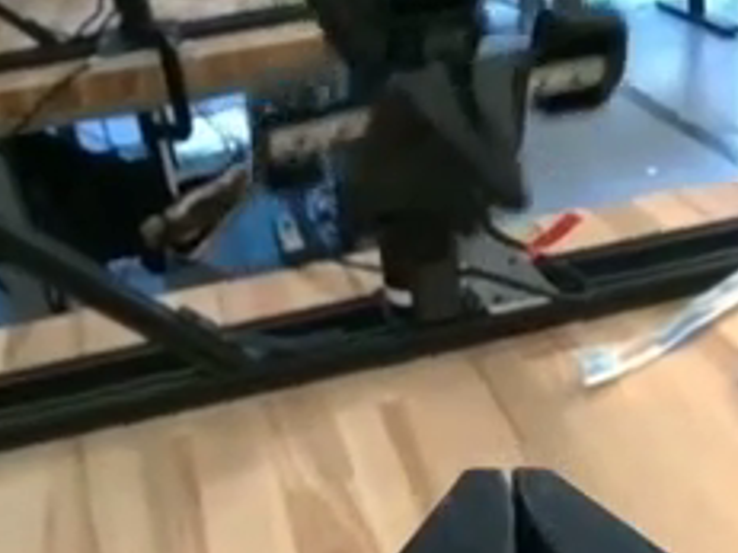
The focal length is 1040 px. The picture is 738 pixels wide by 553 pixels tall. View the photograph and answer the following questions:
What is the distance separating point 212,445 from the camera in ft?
2.101

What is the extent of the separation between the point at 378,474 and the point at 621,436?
141 millimetres

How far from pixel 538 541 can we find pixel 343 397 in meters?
0.586

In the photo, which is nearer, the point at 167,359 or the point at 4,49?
the point at 167,359

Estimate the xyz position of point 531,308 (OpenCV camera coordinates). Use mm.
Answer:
(111, 22, 705)

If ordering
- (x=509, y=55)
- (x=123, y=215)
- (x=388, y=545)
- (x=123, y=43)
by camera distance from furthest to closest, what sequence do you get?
(x=123, y=215), (x=123, y=43), (x=388, y=545), (x=509, y=55)

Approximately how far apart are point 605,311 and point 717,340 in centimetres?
8.0

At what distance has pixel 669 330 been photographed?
26.66 inches

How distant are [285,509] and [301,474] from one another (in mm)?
33

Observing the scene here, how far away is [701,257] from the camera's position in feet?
2.441

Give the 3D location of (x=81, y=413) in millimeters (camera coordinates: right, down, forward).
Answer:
(-182, 88, 669)

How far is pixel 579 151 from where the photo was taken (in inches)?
126.75

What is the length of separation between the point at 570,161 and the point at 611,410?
8.563ft

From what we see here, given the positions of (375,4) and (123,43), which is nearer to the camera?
(375,4)

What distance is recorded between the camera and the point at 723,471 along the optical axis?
548 millimetres

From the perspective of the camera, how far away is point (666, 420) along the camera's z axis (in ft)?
1.952

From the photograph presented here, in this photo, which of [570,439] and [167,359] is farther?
[167,359]

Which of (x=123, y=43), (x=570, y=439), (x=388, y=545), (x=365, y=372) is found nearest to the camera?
(x=388, y=545)

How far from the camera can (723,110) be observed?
3.406 meters

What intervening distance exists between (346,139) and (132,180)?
146.5cm

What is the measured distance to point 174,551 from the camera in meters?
0.552

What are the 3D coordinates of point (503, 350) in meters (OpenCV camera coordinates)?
(0.090, 0.050, 0.692)

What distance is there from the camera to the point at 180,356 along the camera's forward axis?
0.669m
